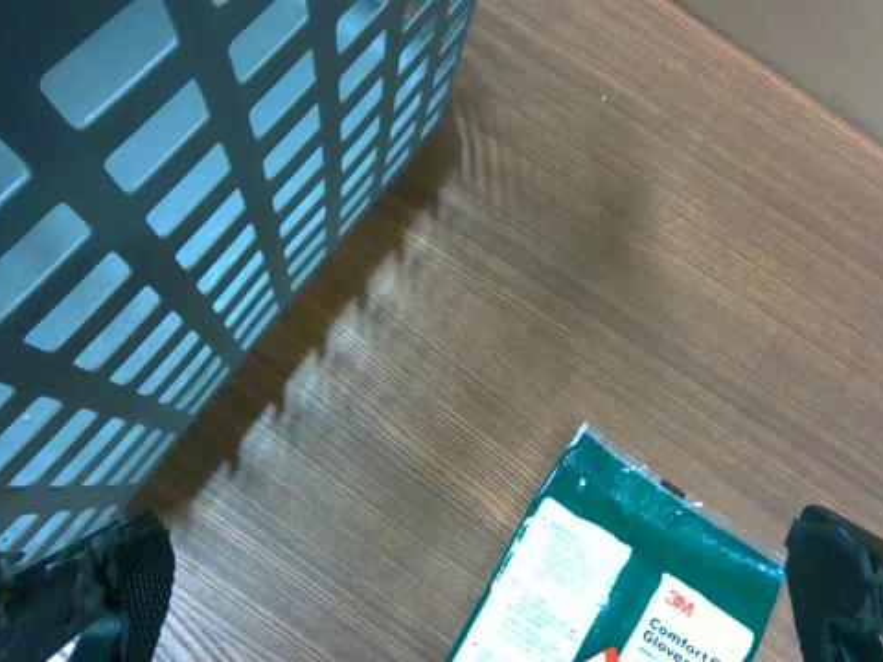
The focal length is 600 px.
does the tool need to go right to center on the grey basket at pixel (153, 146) No
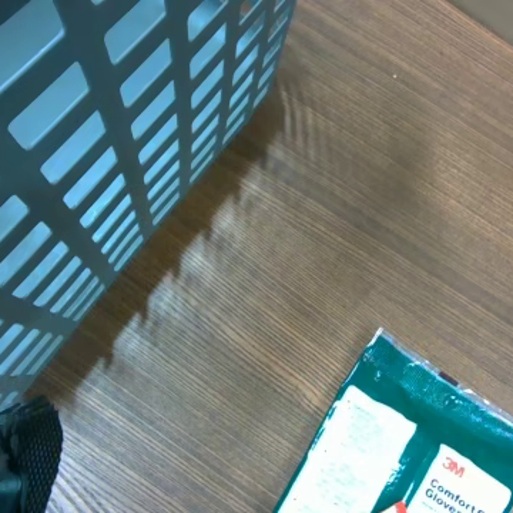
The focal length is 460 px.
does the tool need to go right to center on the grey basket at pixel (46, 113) No
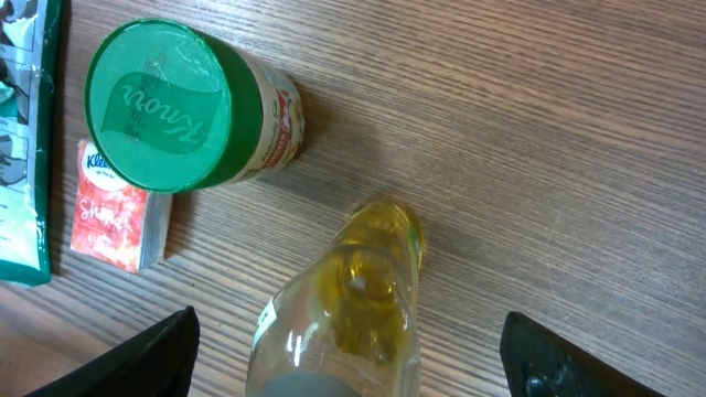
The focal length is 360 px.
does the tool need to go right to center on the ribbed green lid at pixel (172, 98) No
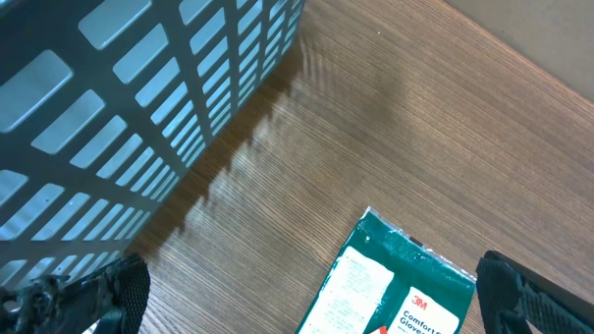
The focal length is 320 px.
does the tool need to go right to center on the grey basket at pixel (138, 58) No
